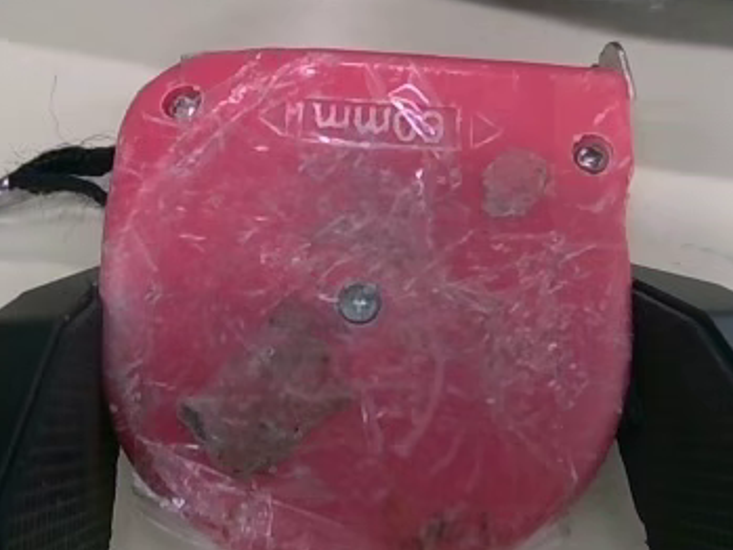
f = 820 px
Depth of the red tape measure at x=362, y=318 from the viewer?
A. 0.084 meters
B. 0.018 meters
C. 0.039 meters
A
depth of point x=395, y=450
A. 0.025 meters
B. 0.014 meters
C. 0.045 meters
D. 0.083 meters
D
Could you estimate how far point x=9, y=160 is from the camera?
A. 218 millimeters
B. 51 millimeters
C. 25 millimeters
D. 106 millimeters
D
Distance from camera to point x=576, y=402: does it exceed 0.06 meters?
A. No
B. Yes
B
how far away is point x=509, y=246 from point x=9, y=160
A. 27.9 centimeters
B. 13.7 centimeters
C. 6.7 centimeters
C
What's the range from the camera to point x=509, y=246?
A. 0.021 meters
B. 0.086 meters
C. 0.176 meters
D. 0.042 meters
B
